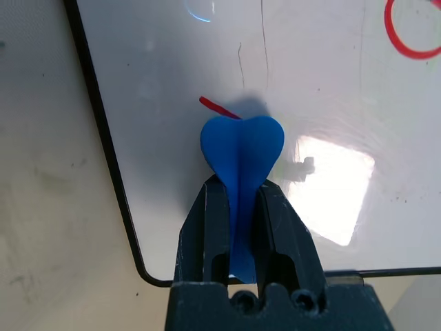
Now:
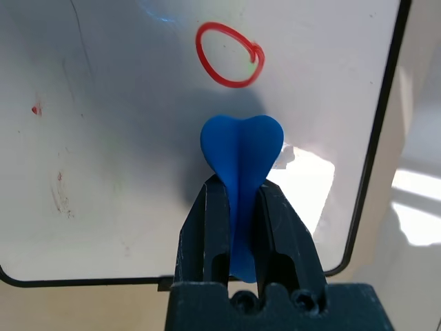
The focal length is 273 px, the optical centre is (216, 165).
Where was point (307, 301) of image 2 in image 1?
on the gripper
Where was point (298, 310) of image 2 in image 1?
on the gripper
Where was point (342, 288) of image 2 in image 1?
on the gripper
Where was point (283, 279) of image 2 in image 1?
on the gripper
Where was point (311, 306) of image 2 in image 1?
on the gripper
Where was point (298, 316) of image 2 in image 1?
on the gripper
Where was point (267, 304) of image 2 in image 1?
on the gripper
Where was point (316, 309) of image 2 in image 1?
on the gripper
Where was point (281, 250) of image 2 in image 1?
on the gripper
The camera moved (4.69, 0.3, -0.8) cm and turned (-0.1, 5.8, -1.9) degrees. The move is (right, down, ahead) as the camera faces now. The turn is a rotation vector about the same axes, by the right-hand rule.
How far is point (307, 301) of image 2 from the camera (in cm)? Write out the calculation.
In image 1: it moves with the camera, so can't triangulate
Depth ≈ 6.3 cm
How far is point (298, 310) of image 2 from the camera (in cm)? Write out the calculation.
In image 1: it moves with the camera, so can't triangulate
Depth ≈ 5.8 cm
